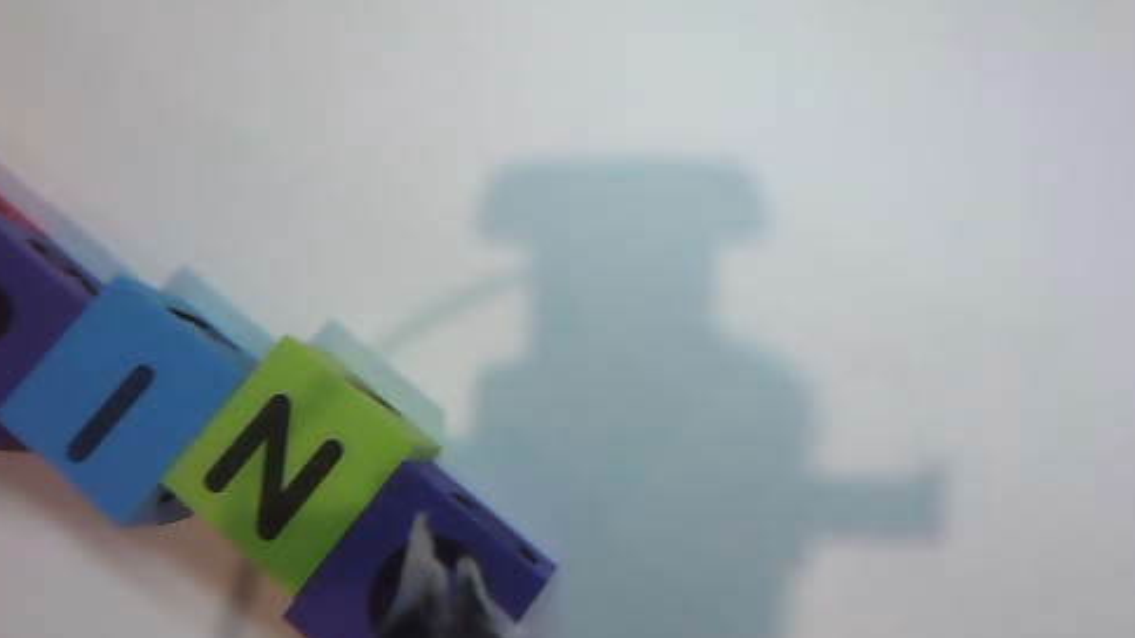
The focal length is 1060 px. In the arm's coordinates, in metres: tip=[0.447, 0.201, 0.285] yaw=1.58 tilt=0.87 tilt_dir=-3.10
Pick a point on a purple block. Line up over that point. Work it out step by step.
Purple block: pixel (336, 611)
Where the gripper would land: (559, 554)
Error right in the image: about -0.056 m
Error up in the image: about -0.014 m
Image right, in the arm's axes = (cos(yaw), sin(yaw)) = (cos(1.58), sin(1.58)) = (-0.009, 1.000)
Image up, in the arm's axes = (-sin(yaw), cos(yaw)) = (-1.000, -0.009)
Move = error right * image right + error up * image up = -0.056 * (-0.009, 1.000) + (-0.014) * (-1.000, -0.009) = (0.015, -0.056) m
Target = tip + move = (0.447, 0.201) + (0.015, -0.056) = (0.462, 0.145) m
Length of the move = sqrt(0.015^2 + (-0.056)^2) = 0.058 m
Already lined up (within 0.02 m)? 0.058 >= 0.02, so no
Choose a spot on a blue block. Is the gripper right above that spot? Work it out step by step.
Blue block: pixel (139, 376)
Where the gripper would land: (559, 554)
Error right in the image: about -0.117 m
Error up in the image: about 0.045 m
Image right, in the arm's axes = (cos(yaw), sin(yaw)) = (cos(1.58), sin(1.58)) = (-0.009, 1.000)
Image up, in the arm's axes = (-sin(yaw), cos(yaw)) = (-1.000, -0.009)
Move = error right * image right + error up * image up = -0.117 * (-0.009, 1.000) + 0.045 * (-1.000, -0.009) = (-0.044, -0.117) m
Target = tip + move = (0.447, 0.201) + (-0.044, -0.117) = (0.403, 0.084) m
Length of the move = sqrt((-0.044)^2 + (-0.117)^2) = 0.125 m
Lined up (within 0.02 m)? 0.125 >= 0.02, so no
